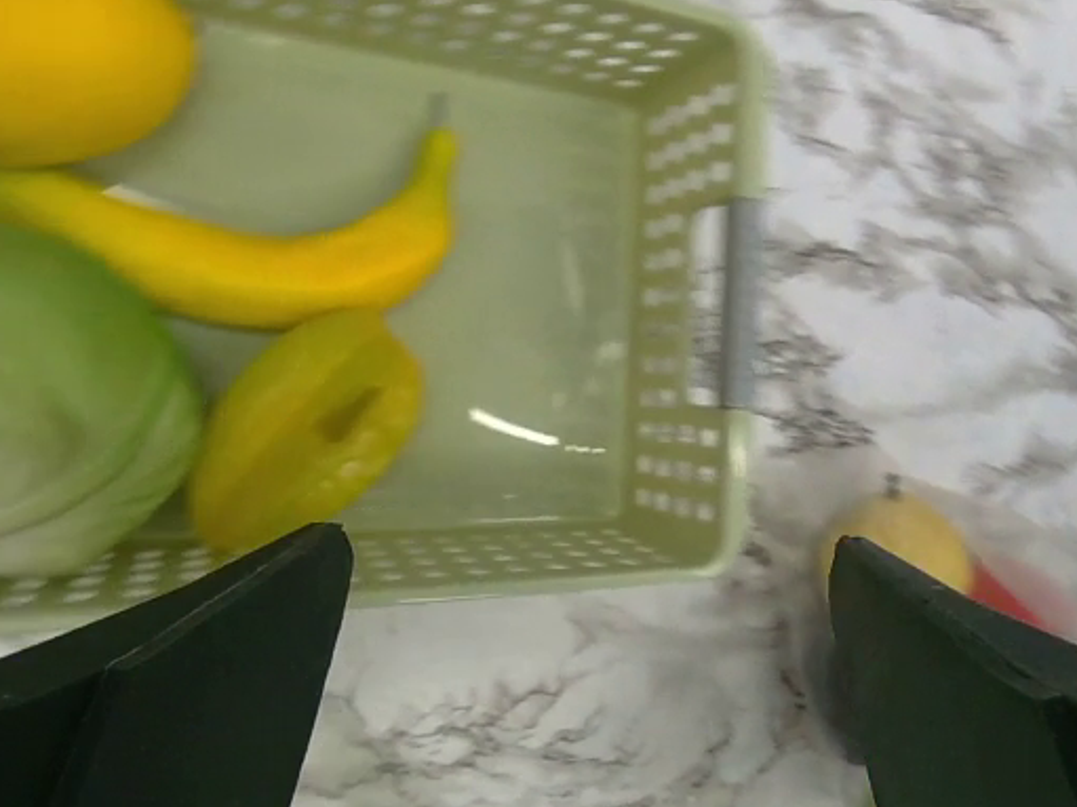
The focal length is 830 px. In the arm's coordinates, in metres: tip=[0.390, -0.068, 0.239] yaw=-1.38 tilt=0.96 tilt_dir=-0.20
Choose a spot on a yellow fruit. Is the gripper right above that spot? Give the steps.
Yellow fruit: pixel (66, 57)
Going straight down, the gripper lands at: (355, 495)
Gap right in the image ≈ -0.092 m
Gap up in the image ≈ 0.135 m
Image right, in the arm's axes = (cos(yaw), sin(yaw)) = (cos(-1.38), sin(-1.38)) = (0.190, -0.982)
Image up, in the arm's axes = (-sin(yaw), cos(yaw)) = (0.982, 0.190)
Move = gap right × image right + gap up × image up = -0.092 × (0.190, -0.982) + 0.135 × (0.982, 0.190) = (0.115, 0.116) m
Goal = tip + move = (0.390, -0.068) + (0.115, 0.116) = (0.505, 0.048) m
Distance to move = √(0.115² + 0.116²) = 0.163 m
Lined up (within 0.02 m)? 0.163 ≥ 0.02, so no
